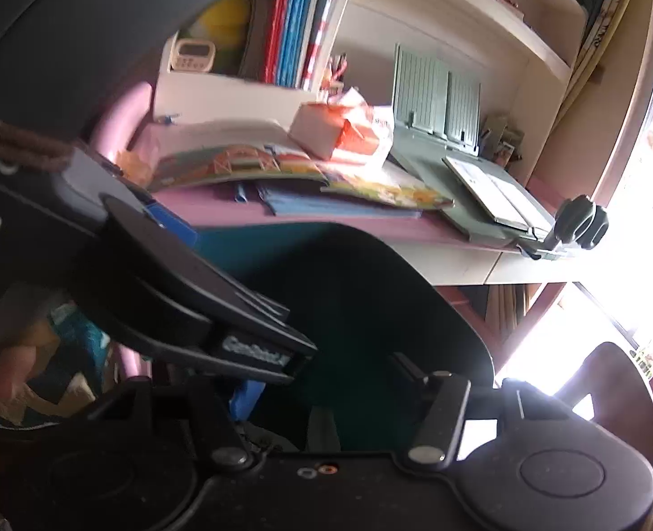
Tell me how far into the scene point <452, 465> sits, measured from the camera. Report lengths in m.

0.053 meters.

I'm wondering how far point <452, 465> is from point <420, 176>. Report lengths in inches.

19.8 inches.

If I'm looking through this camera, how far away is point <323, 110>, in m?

0.409 meters.

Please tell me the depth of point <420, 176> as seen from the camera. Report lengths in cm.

50.4 centimeters.

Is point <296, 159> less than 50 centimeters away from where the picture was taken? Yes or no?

Yes.

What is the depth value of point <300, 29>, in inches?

19.1 inches.

